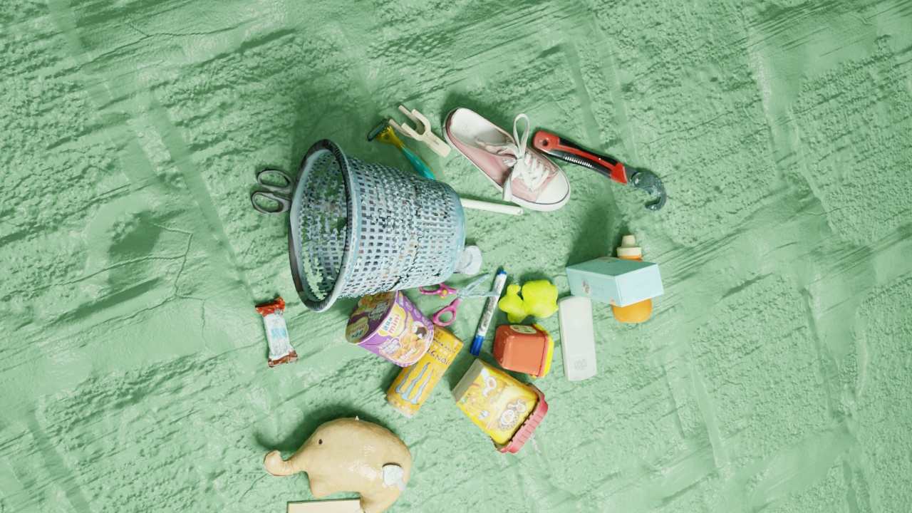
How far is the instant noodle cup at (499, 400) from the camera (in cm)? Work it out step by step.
Edges: (460, 379), (533, 433)
Physical span across the view ~ 14.6 cm
Span in the image = sqrt((533 - 460)**2 + (433 - 379)**2) = 91 px
Focal length ~ 650 px
Distance = focal length * physical span / span in the image = 650 * 14.6 / 91 = 104.3 cm
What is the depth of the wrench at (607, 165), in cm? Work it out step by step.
Edges: (537, 131), (666, 199)
Physical span across the view ~ 24.5 cm
Span in the image = sqrt((666 - 537)**2 + (199 - 131)**2) = 146 px
Distance = focal length * physical span / span in the image = 650 * 24.5 / 146 = 109.1 cm
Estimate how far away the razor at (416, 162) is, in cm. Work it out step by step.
Edges: (379, 123), (435, 179)
Physical span across the view ~ 12.0 cm
Span in the image = sqrt((435 - 379)**2 + (179 - 123)**2) = 79 px
Distance = focal length * physical span / span in the image = 650 * 12.0 / 79 = 98.7 cm
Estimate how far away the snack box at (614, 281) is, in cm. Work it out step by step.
Edges: (566, 275), (663, 287)
Physical span across the view ~ 15.5 cm
Span in the image = sqrt((663 - 566)**2 + (287 - 275)**2) = 98 px
Distance = focal length * physical span / span in the image = 650 * 15.5 / 98 = 102.8 cm
